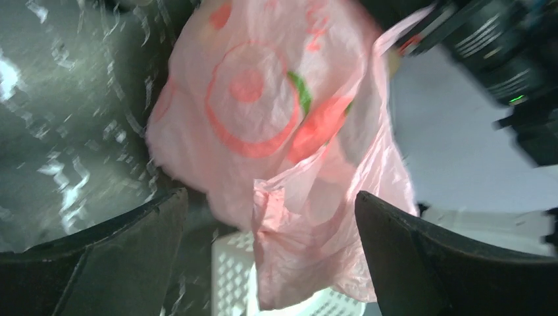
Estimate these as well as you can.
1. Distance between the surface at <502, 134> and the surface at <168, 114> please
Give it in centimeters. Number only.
78.5
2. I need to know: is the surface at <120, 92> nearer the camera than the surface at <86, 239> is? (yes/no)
no
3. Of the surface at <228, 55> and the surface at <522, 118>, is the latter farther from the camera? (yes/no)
yes
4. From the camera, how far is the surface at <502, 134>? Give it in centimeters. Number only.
68.8
